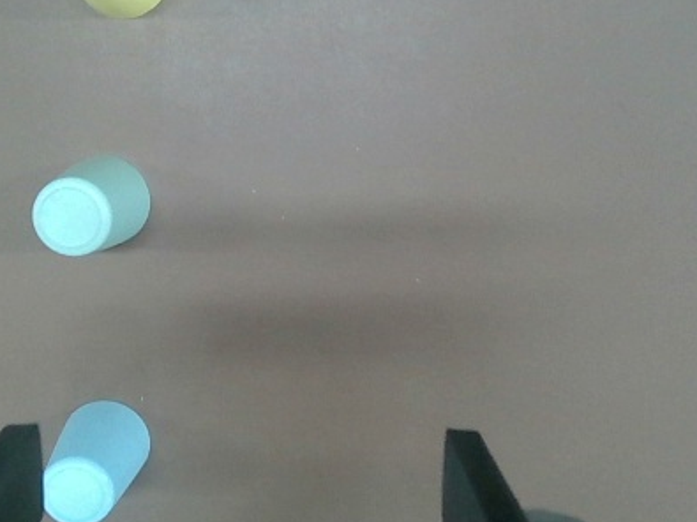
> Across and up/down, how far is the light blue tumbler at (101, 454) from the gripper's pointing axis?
13.3 cm to the left / 17.5 cm down
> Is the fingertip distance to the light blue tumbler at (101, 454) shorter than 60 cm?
yes
